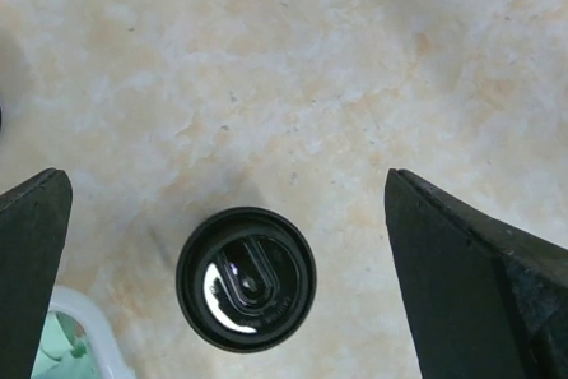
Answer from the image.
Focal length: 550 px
Q: Along the gripper's pointing direction, how far is the fingertip plane from the lid at column 245, row 273?
A: 6.1 centimetres
Q: right shift needed to reach the lid at column 245, row 273?
A: Yes
